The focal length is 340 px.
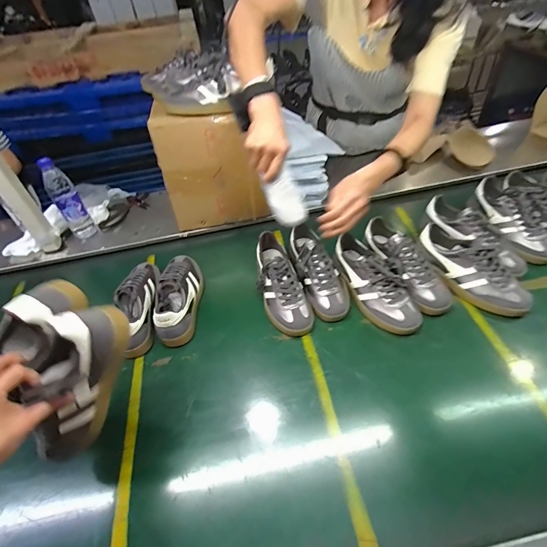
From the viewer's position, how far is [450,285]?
0.706m

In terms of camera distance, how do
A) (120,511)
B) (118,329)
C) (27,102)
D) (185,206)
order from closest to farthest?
(118,329), (120,511), (185,206), (27,102)

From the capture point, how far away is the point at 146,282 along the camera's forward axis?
29.92 inches

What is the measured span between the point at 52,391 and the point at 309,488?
1.303 ft

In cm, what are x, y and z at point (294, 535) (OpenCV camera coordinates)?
(3.0, 37.8, 48.9)

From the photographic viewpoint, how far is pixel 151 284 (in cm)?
78.7

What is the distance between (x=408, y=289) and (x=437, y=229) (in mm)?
175

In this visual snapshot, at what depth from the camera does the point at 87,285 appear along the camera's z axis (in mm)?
979

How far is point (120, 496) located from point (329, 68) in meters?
0.988

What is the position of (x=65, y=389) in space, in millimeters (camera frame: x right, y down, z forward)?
(-256, 143, 419)

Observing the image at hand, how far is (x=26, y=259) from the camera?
91.3cm

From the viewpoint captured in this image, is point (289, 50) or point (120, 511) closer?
point (120, 511)

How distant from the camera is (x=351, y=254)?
82.6cm

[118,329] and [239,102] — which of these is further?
[239,102]

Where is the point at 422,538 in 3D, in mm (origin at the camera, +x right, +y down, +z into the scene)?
(272, 484, 620)

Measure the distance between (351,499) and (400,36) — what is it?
2.912 ft

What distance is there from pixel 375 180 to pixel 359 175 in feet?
0.111

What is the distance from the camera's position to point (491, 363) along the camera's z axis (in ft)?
2.224

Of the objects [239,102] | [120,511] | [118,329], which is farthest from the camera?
[239,102]

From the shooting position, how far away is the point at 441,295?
2.265 ft

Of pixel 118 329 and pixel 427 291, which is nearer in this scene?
pixel 118 329

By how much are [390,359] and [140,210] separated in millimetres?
817

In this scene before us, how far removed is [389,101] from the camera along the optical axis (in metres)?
0.930
